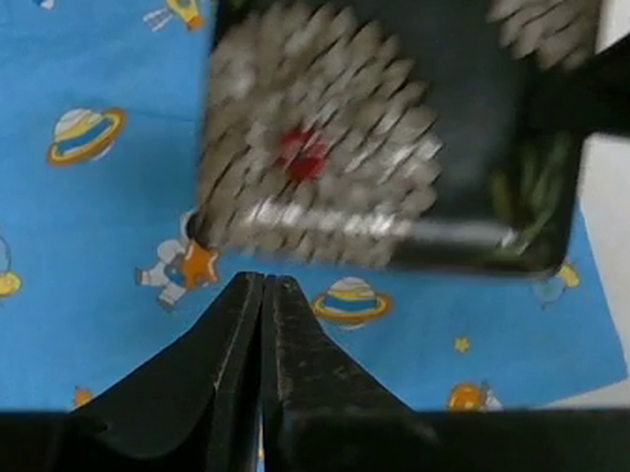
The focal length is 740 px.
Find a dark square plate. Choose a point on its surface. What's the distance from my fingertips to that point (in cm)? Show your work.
Where the fingertips would meet: at (261, 287), depth ~ 14.9 cm
Dark square plate: at (400, 0), depth ~ 34.4 cm
Forward = object depth - fingertip depth = 34.4 - 14.9 = 19.5 cm
Right of the fingertips ~ 5.8 cm
Down from the fingertips ~ -11.3 cm
Total distance = sqrt(forward**2 + right**2 + down**2) = sqrt(19.5**2 + 5.8**2 + (-11.3)**2) = 23.3 cm
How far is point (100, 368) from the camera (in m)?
0.448
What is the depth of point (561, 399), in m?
0.539
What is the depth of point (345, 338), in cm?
50.2
